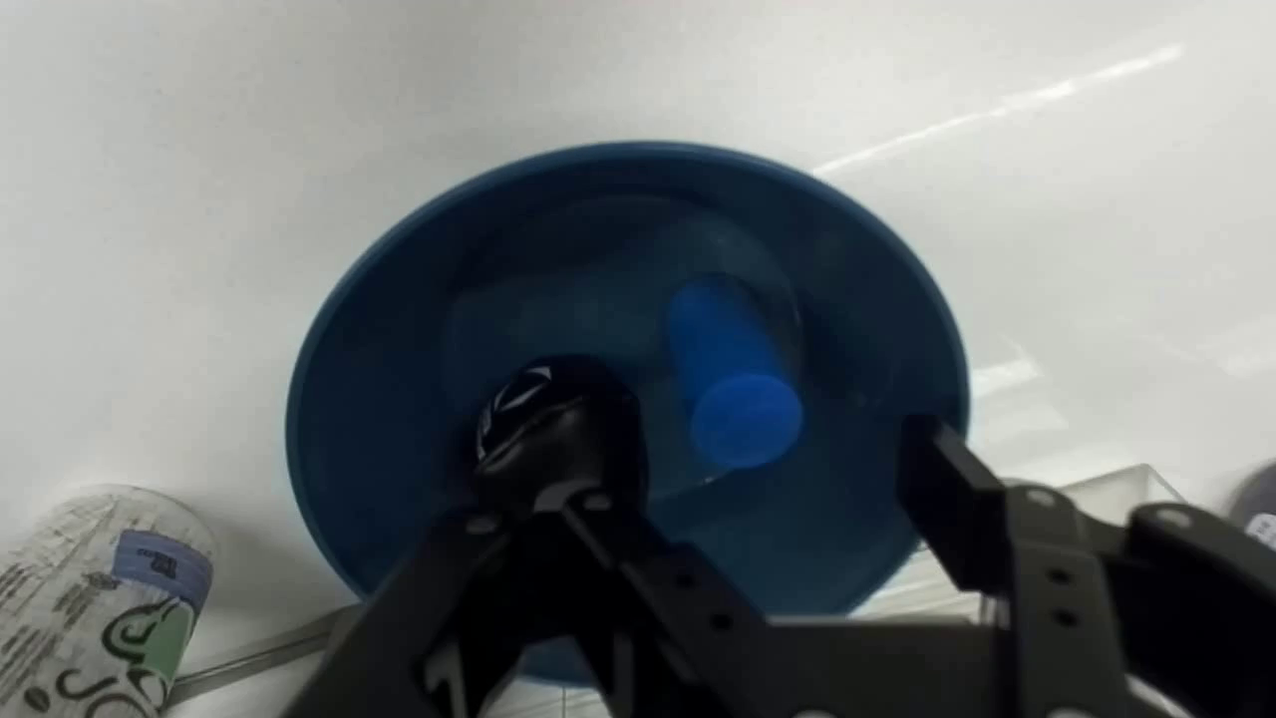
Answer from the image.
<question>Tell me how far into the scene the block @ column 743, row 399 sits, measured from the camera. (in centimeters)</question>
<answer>18.9 centimeters.</answer>
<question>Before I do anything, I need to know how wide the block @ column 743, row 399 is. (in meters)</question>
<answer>0.028 meters.</answer>
